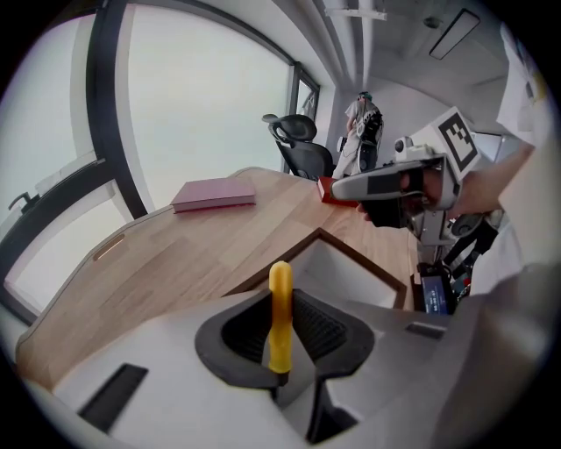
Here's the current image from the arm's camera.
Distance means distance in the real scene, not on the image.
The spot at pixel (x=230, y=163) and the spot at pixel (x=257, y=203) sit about 82.8 centimeters from each other.
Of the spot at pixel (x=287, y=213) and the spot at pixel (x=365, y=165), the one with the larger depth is the spot at pixel (x=365, y=165).
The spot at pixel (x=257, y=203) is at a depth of 38.0 centimeters.
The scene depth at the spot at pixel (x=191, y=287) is 17.8 centimeters.
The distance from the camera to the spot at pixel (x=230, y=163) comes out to 99.7 centimeters.
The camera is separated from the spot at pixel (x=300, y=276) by 21.1 centimeters.
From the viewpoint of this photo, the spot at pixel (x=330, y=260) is 16.7 centimeters away.
